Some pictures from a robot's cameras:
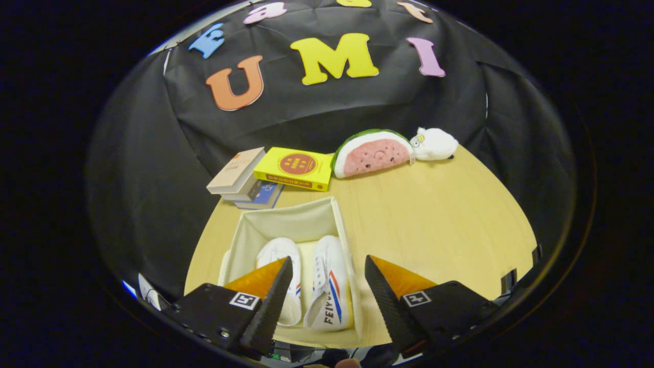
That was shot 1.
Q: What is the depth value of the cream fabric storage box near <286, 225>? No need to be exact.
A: 31 centimetres
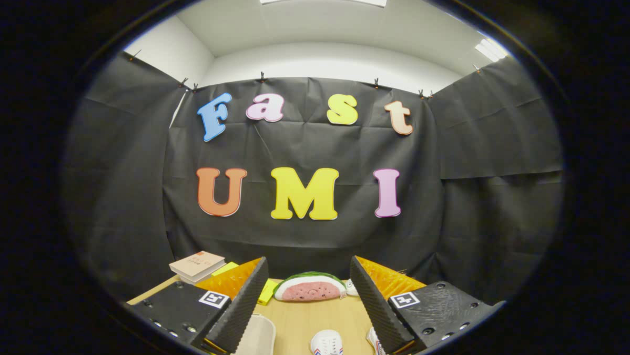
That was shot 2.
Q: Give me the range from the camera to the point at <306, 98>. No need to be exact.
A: 101 centimetres
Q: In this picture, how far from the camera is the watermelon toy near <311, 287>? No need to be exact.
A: 53 centimetres
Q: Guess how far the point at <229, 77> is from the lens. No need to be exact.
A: 105 centimetres
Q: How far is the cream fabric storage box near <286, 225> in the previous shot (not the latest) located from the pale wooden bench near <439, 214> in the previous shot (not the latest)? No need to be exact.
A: 39 centimetres
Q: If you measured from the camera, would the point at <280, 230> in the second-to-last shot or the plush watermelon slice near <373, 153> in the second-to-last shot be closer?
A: the point at <280, 230> in the second-to-last shot
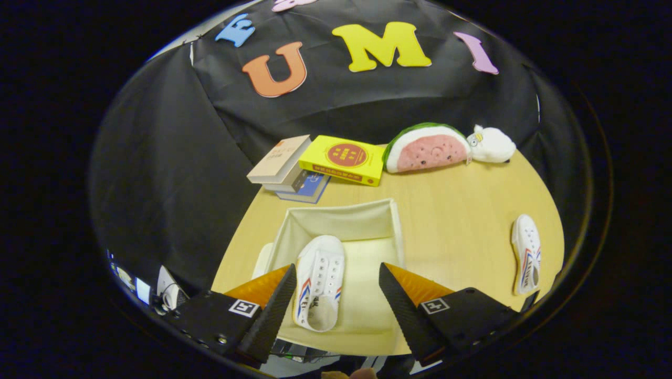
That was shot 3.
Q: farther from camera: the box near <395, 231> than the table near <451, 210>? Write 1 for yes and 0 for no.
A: 0
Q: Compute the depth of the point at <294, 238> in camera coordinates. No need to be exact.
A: 30 centimetres
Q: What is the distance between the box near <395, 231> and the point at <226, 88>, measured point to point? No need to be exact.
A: 106 centimetres
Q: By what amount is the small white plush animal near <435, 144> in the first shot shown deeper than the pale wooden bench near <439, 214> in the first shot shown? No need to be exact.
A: 12 centimetres
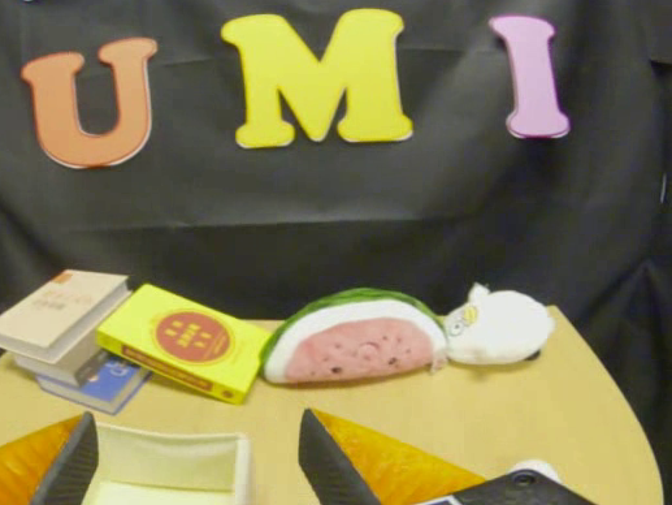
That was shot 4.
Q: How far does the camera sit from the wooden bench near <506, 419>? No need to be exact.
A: 56 centimetres
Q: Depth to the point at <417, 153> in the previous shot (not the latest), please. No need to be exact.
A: 46 centimetres
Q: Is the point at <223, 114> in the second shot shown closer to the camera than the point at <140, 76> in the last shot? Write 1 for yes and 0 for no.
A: 0
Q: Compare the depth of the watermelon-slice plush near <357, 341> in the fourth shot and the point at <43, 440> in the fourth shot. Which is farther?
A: the watermelon-slice plush near <357, 341> in the fourth shot
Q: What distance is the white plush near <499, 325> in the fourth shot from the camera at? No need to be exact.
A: 66 centimetres
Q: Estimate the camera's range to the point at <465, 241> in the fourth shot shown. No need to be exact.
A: 93 centimetres
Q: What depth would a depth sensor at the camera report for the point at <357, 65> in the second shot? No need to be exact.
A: 111 centimetres
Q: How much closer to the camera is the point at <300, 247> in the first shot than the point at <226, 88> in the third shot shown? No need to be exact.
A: 23 centimetres
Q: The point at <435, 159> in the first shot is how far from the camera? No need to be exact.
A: 53 centimetres
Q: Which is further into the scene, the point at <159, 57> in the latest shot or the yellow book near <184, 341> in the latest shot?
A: the point at <159, 57> in the latest shot
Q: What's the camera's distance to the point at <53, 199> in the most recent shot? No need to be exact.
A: 80 centimetres
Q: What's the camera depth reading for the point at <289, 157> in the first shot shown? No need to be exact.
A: 58 centimetres
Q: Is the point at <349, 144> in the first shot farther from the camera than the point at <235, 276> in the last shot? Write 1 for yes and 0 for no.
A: 0
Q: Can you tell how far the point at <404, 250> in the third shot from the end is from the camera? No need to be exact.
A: 85 centimetres
